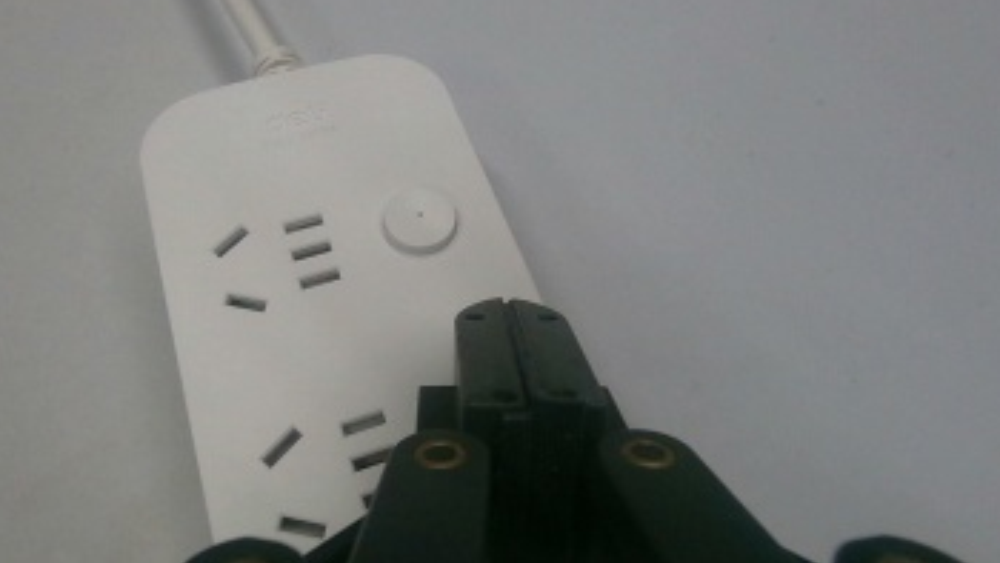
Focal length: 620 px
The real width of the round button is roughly 1.4 centimeters.
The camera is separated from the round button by 12.3 centimeters.
